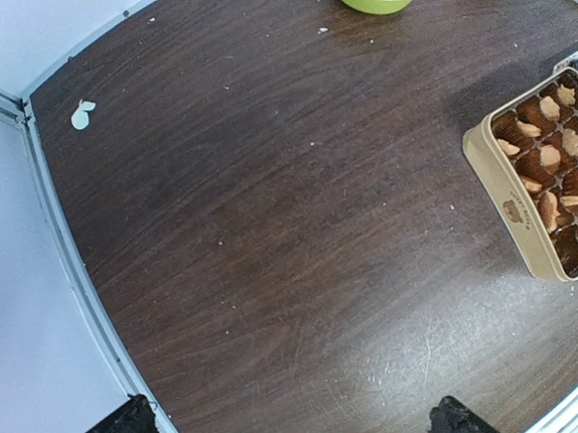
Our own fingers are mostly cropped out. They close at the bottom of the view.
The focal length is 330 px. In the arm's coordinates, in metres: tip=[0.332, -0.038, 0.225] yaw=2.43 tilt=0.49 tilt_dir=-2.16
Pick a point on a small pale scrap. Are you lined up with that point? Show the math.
Small pale scrap: at (80, 117)
Where the gripper would land: (308, 318)
Gap right in the picture: about -0.267 m
Gap up in the picture: about 0.220 m
Picture right, in the arm's axes = (cos(yaw), sin(yaw)) = (cos(2.43), sin(2.43)) = (-0.757, 0.653)
Picture up, in the arm's axes = (-sin(yaw), cos(yaw)) = (-0.653, -0.757)
Move = gap right * picture right + gap up * picture up = -0.267 * (-0.757, 0.653) + 0.220 * (-0.653, -0.757) = (0.058, -0.341) m
Goal = tip + move = (0.332, -0.038) + (0.058, -0.341) = (0.390, -0.379) m
Distance to move = sqrt(0.058^2 + (-0.341)^2) = 0.346 m
Lined up (within 0.02 m)? 0.346 >= 0.02, so no
